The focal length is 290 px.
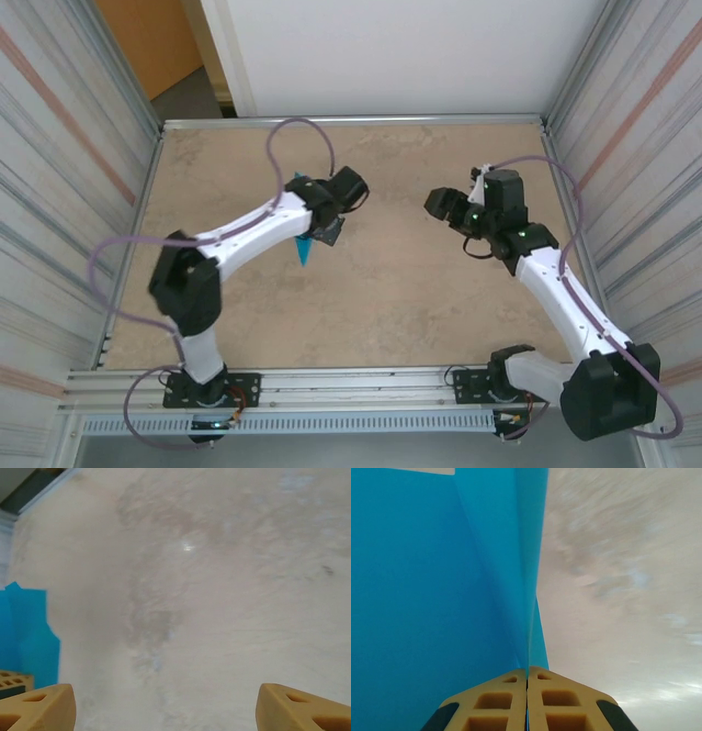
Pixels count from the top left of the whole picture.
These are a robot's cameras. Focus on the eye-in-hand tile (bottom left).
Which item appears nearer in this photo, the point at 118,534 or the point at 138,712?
the point at 138,712

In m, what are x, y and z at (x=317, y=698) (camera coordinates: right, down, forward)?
(0.038, 0.027, 0.081)

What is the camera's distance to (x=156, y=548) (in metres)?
0.397

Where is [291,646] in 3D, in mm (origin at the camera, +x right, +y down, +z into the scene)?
(102, 42, 264)

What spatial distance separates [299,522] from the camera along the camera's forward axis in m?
0.278

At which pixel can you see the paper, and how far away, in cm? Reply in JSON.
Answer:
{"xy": [17, 623], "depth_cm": 30.2}

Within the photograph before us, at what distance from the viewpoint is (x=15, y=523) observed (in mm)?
787

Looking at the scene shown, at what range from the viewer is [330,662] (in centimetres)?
24.2

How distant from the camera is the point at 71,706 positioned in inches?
3.64

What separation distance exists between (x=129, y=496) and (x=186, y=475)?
116 mm

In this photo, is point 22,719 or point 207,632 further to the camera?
point 207,632

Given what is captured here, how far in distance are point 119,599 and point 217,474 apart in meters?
0.217

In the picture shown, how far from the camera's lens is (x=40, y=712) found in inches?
2.83

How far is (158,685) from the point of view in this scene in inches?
13.95

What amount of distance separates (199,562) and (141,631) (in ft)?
0.391

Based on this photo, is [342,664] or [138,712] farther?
[138,712]

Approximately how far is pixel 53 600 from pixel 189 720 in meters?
0.373

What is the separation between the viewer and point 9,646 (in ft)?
0.977
